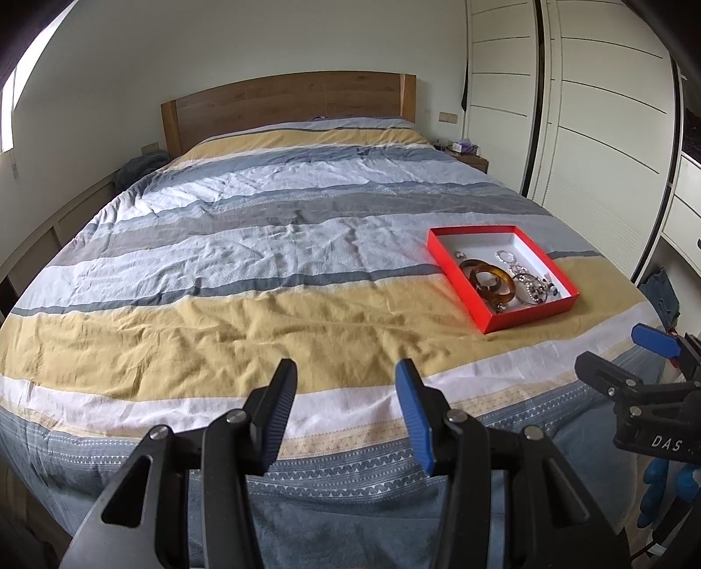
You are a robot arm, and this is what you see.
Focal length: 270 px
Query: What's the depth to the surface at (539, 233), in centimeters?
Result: The depth is 50.7 centimeters.
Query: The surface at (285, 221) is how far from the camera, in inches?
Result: Its depth is about 20.9 inches.
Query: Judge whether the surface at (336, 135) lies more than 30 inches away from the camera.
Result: yep
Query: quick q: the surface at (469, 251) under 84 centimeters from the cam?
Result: yep
